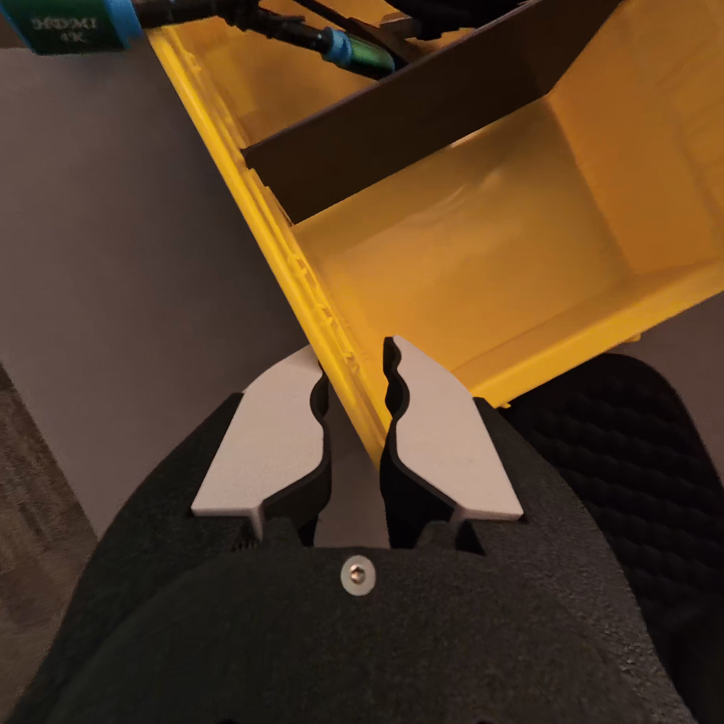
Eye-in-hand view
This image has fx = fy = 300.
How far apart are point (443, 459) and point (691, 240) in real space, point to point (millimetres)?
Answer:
Approximately 201 millimetres.
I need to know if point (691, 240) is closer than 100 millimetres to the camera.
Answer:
No.
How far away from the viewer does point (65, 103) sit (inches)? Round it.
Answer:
Around 8 inches.
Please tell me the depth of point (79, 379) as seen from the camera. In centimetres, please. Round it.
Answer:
It's 20 centimetres away.
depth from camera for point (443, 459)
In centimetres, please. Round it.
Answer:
Close to 7 centimetres.
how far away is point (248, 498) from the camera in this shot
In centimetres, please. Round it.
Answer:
Maybe 6 centimetres.
